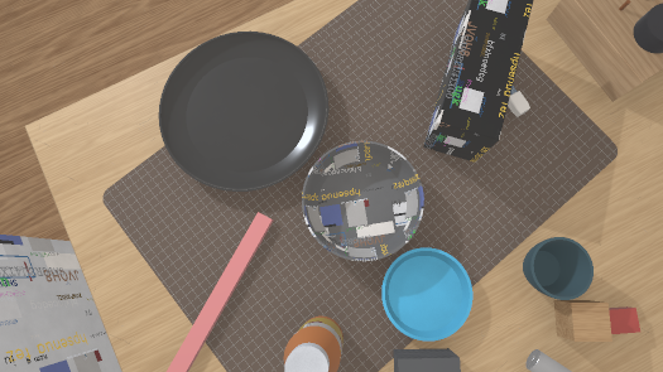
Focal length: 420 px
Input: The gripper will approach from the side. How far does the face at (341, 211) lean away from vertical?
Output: 90°
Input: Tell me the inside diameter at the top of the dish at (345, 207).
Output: 11.3 centimeters
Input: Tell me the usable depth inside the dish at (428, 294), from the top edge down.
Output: 1.1 centimeters
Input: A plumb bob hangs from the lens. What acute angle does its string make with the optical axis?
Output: 12°
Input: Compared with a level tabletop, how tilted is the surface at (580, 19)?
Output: 89°
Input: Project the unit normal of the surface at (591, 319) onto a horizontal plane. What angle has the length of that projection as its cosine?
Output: 90°
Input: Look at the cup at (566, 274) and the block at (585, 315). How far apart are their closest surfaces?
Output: 0.5 centimeters
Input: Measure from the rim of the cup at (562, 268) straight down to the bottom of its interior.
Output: 4.0 centimeters
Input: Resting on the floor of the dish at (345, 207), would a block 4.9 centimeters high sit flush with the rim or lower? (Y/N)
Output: N
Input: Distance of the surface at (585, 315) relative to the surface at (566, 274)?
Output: 4.4 centimeters
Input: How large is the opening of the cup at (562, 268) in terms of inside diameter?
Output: 5.1 centimeters
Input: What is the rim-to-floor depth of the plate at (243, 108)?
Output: 1.3 centimeters
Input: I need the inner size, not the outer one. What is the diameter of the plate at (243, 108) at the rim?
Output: 17.2 centimeters
